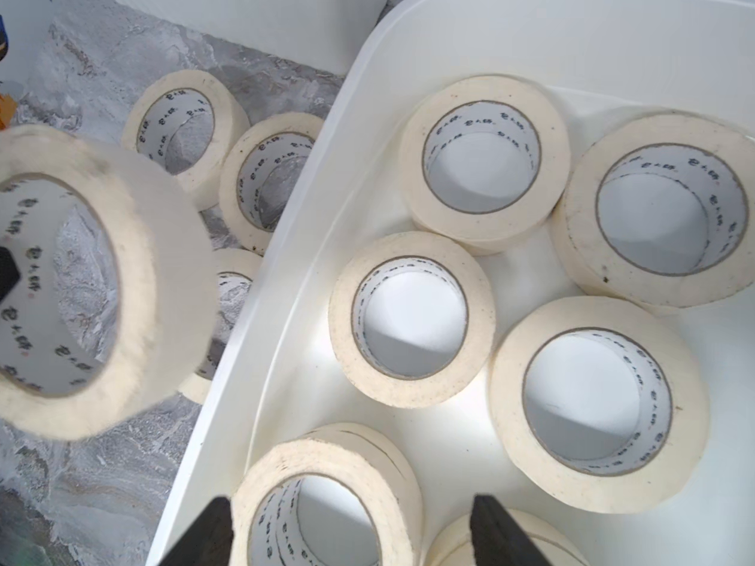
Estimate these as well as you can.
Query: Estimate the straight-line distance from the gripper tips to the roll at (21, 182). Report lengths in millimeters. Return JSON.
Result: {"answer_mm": 188}
